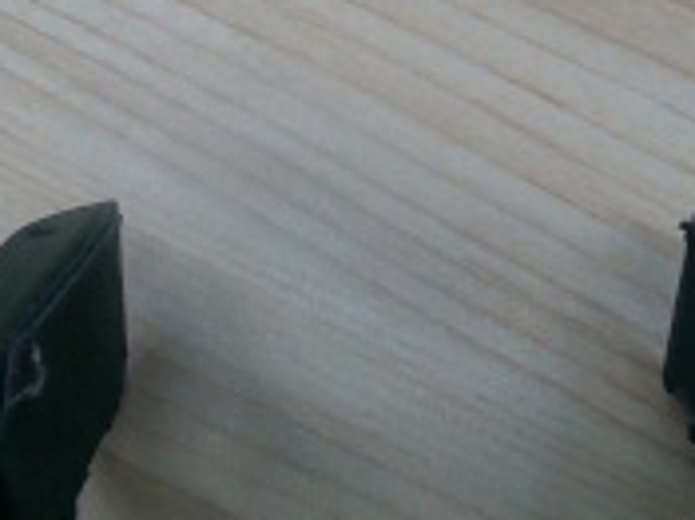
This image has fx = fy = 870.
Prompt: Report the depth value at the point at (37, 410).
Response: Approx. 8 centimetres

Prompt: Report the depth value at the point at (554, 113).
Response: Approx. 15 centimetres

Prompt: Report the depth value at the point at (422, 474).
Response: Approx. 13 centimetres

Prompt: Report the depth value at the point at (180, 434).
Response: Approx. 13 centimetres

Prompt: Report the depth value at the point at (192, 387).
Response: Approx. 14 centimetres

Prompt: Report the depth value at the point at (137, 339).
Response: Approx. 14 centimetres

